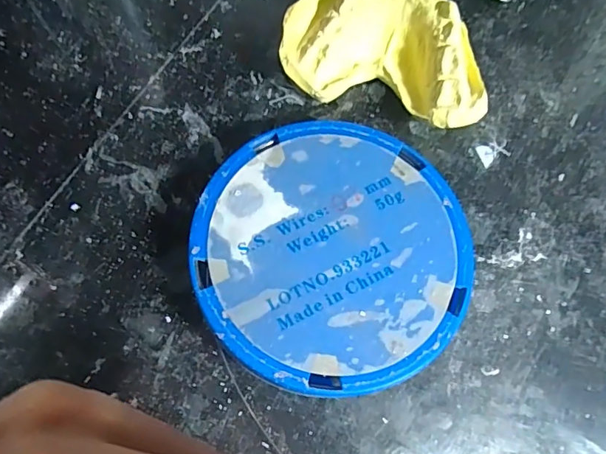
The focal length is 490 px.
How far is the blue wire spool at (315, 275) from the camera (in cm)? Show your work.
Opposite edges: (189, 258), (475, 258)
True size: about 8.4 cm
Size in the image = 475 - 189 = 286 px
Distance from the camera = focal length * true size / size in the image = 490 * 8.4 / 286 = 14.4 cm
